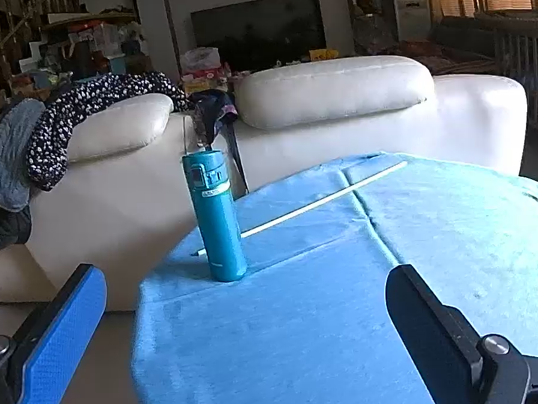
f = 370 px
the teal bottle span across (meters) ... 0.062
3D distance between the teal bottle at (215, 217) and the white leather sofa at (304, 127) (meters) ... 0.460
the blue cloth observed depth (meters) ... 0.407
the long thin white stick z distance from camera (meters) ... 0.784
farther from lens, the white leather sofa or the teal bottle ... white leather sofa
measured distance the blue cloth at (364, 355) to the long thin white stick at (304, 208) (meters) ... 0.406
